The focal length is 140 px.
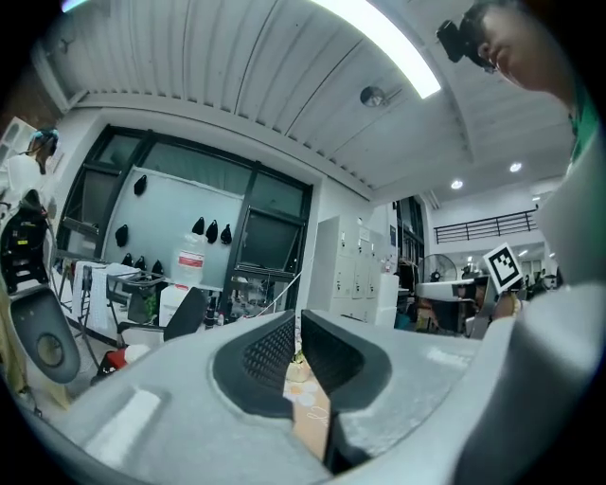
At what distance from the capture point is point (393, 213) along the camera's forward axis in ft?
10.513

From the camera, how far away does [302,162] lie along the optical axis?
1.961 metres

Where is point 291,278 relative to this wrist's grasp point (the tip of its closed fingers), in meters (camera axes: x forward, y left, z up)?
(1.885, 0.128, -0.486)

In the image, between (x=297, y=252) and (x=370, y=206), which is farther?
(x=370, y=206)

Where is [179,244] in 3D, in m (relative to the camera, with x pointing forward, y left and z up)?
(0.971, 0.982, -0.038)

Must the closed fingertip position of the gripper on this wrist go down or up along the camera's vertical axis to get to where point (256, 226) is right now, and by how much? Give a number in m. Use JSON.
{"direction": "up", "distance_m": 0.237}

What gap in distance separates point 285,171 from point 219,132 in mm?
1092

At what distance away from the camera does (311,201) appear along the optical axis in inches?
88.62

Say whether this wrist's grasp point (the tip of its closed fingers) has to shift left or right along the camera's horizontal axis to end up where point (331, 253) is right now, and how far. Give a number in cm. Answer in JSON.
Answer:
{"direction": "right", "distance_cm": 34.6}

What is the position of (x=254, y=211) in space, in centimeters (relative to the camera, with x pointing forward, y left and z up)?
(184.0, 60.3, 38.0)

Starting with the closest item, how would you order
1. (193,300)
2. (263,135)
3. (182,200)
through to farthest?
(193,300)
(182,200)
(263,135)

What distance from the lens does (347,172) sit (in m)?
2.332

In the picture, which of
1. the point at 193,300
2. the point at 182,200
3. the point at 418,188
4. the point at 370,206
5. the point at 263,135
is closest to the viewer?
the point at 193,300

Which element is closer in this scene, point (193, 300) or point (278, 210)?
point (193, 300)

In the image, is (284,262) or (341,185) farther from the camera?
(341,185)

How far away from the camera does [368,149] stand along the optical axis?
68.03 inches

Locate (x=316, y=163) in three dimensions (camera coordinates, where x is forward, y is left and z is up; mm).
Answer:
(2028, -262, 1176)

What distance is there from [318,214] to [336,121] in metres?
1.236

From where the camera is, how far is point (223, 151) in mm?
1724

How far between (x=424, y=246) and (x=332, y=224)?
6193 millimetres

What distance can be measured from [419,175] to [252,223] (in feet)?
9.083

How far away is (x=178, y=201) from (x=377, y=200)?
3.258m

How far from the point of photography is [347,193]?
7.829 feet

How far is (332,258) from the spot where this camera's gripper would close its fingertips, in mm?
1451

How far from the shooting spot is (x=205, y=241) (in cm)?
112.1

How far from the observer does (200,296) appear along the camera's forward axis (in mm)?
629

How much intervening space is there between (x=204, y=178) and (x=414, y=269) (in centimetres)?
450.6
